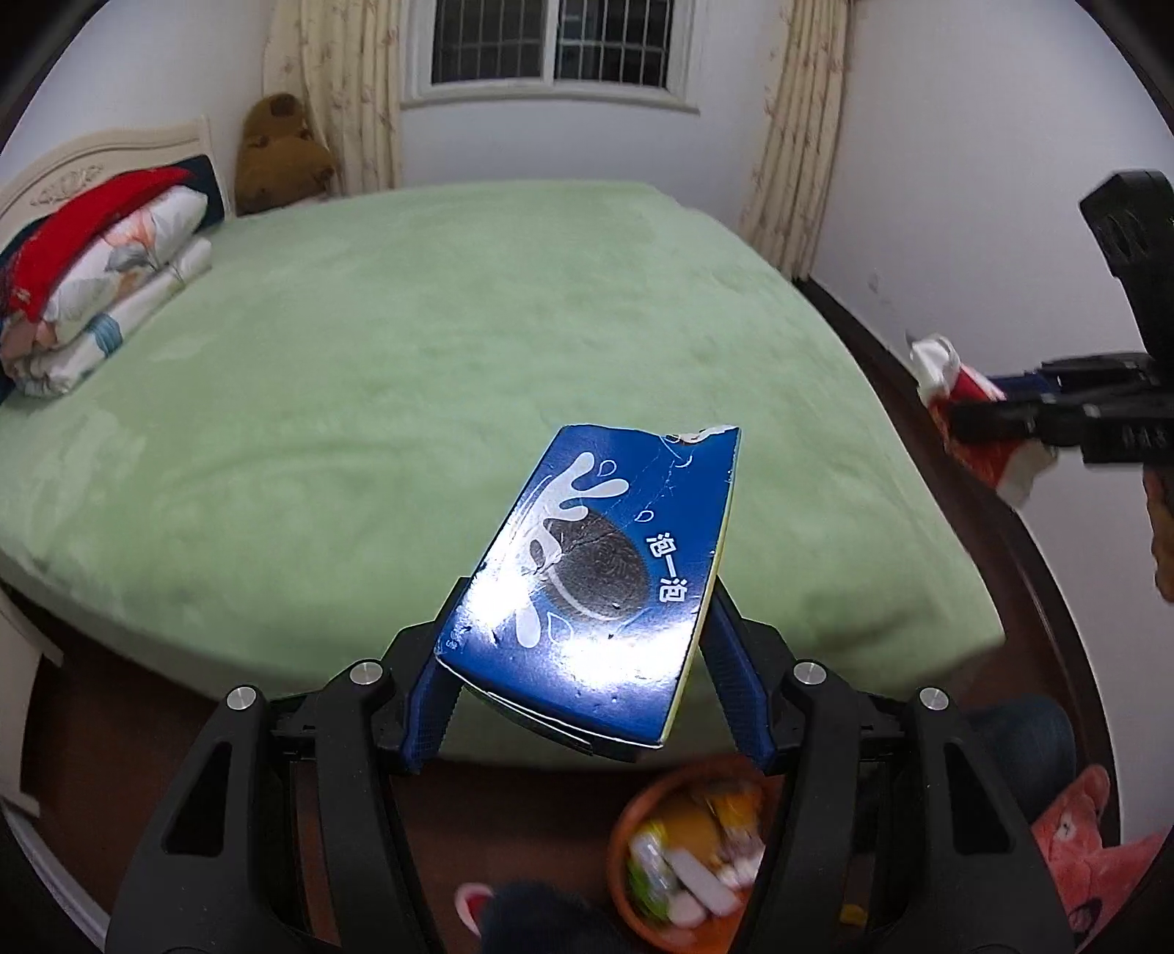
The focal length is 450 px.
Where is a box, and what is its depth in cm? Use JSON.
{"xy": [577, 621], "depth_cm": 8.3}
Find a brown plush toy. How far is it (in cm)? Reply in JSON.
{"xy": [283, 166], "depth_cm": 137.8}
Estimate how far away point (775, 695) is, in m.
0.070
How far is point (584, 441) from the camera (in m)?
0.113
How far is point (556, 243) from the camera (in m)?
0.766
